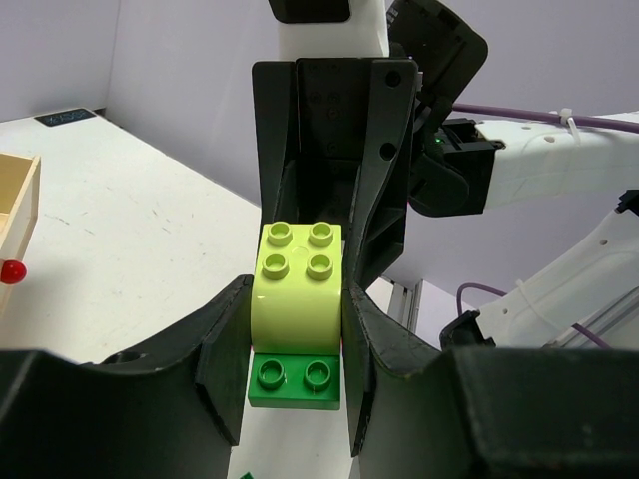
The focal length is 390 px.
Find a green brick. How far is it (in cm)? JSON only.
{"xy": [294, 379], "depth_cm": 13.3}
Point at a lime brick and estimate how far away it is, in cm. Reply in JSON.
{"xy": [297, 283], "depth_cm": 13.7}
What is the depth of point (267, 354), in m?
0.139
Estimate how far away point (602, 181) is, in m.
0.317
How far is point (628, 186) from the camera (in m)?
0.321
